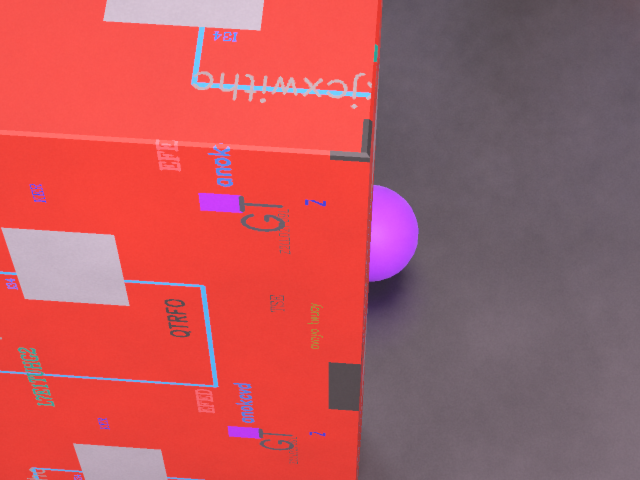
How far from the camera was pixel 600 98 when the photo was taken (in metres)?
0.725

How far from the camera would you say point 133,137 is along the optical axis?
14.57 inches

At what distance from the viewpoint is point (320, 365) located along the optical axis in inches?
18.19

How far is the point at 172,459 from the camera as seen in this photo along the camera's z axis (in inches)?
20.89

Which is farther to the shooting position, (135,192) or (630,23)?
(630,23)

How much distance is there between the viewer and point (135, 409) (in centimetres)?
49.8

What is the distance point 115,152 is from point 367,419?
29.4 cm

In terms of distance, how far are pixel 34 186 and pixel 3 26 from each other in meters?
0.039

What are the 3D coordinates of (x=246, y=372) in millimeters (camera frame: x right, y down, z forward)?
(-21, 38, 470)

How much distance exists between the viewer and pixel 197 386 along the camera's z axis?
1.576 ft

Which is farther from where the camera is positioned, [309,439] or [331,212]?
[309,439]

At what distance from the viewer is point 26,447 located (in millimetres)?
531

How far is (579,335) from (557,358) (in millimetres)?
14

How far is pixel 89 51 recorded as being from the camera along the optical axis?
1.255 feet

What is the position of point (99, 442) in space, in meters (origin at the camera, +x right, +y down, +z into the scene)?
(-0.071, 0.065, 0.523)

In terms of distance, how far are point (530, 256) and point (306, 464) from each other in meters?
0.195

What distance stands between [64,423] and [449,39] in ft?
1.012

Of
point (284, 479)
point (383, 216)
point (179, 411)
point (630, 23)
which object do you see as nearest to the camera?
point (179, 411)

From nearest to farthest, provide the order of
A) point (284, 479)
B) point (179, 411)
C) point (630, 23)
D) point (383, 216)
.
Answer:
point (179, 411) < point (284, 479) < point (383, 216) < point (630, 23)

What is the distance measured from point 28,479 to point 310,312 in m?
0.168

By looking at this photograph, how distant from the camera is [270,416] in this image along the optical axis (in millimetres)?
495

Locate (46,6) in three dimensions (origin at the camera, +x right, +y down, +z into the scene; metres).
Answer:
(-0.066, -0.056, 0.389)

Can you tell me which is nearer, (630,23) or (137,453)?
(137,453)
